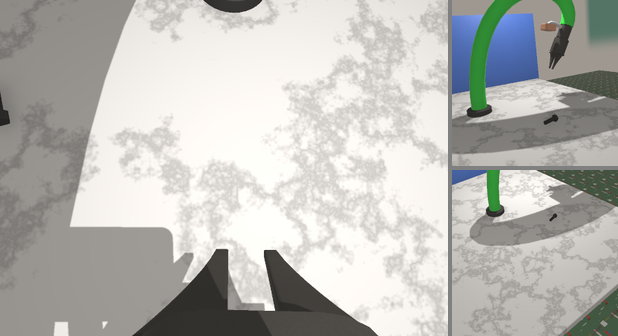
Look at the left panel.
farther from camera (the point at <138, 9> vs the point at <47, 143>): point at <138, 9>
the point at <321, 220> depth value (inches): 10.8
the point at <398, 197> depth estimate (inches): 11.3
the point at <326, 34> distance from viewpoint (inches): 12.8
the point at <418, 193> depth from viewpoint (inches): 11.3
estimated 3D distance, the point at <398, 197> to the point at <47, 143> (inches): 14.4
